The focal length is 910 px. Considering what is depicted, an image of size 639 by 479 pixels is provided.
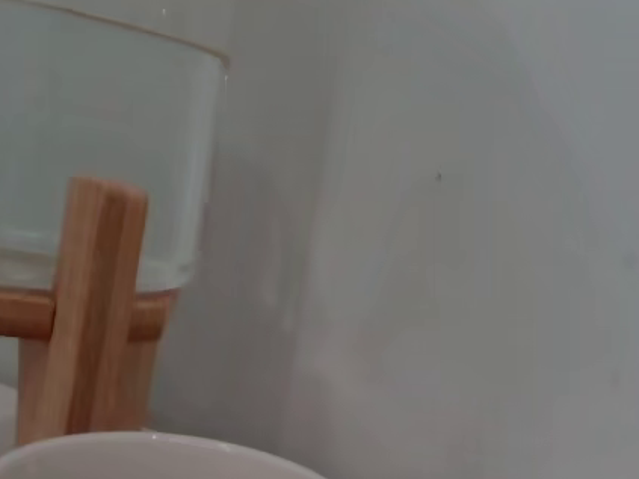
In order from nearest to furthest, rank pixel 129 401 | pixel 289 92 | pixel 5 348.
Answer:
pixel 129 401
pixel 289 92
pixel 5 348

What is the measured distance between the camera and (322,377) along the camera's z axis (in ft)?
1.518

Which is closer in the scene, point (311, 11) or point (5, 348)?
point (311, 11)

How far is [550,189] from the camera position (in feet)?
1.351

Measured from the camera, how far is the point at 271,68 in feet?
1.516

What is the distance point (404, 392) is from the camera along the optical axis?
445 mm

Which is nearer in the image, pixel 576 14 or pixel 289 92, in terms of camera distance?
pixel 576 14

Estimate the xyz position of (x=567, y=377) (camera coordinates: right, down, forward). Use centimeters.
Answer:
(11.2, 6.2, 41.2)

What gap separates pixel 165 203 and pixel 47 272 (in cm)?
5.0

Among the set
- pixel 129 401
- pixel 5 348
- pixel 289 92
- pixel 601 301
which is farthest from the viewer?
pixel 5 348

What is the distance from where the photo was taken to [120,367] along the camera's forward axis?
0.911ft

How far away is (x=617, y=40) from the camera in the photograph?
0.399 metres

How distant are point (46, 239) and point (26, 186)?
0.018 m

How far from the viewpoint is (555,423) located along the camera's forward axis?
0.416 meters

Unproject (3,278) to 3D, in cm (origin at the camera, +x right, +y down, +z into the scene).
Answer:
(-10.0, 1.3, 29.1)

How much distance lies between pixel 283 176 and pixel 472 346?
0.127 m

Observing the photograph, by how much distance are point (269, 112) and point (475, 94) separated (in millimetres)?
105

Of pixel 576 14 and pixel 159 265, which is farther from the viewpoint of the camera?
pixel 576 14

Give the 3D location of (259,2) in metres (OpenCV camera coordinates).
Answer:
(-0.030, -0.118, 0.462)

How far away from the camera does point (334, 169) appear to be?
1.484ft

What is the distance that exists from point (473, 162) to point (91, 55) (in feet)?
0.635

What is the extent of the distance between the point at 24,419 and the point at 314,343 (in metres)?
0.189

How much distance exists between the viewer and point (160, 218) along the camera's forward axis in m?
0.324
